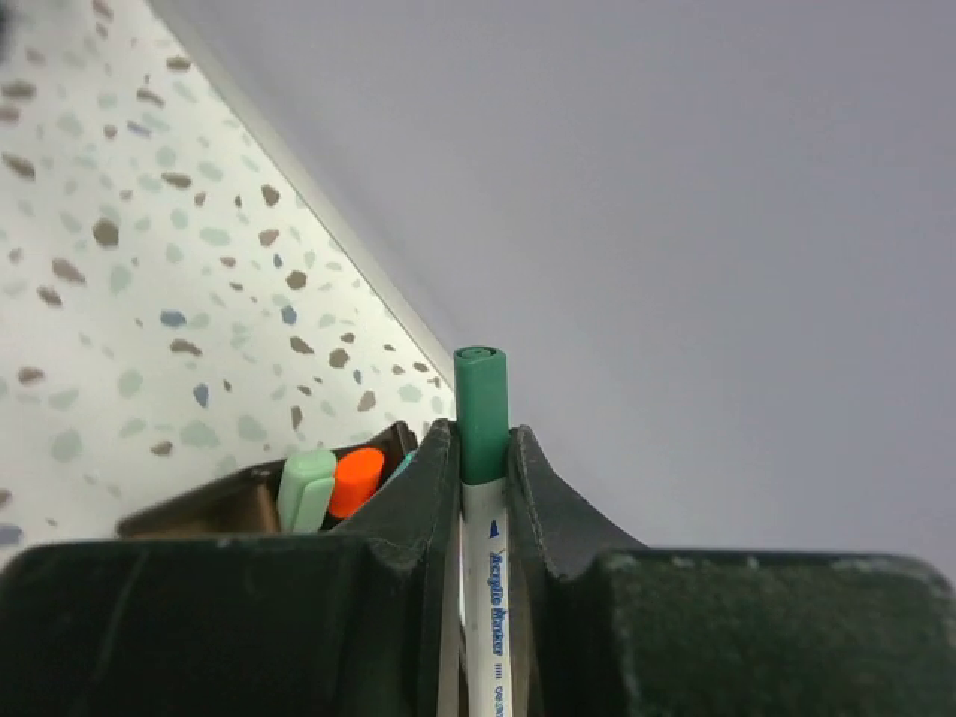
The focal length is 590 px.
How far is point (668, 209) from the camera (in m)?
0.373
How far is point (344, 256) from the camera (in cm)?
50.2
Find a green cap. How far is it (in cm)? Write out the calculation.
Position in the image: (481, 404)
Edges: (479, 346), (484, 482)
Size in the image = √((484 − 479)² + (482 − 346)²) = 136 px
Physical size ≈ 3.1 cm
Depth = focal length × physical size ÷ size in the image = 590 × 3.1 ÷ 136 = 13.4 cm
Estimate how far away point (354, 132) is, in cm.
48.6
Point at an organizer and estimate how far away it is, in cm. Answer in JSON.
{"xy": [194, 516], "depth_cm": 29.1}
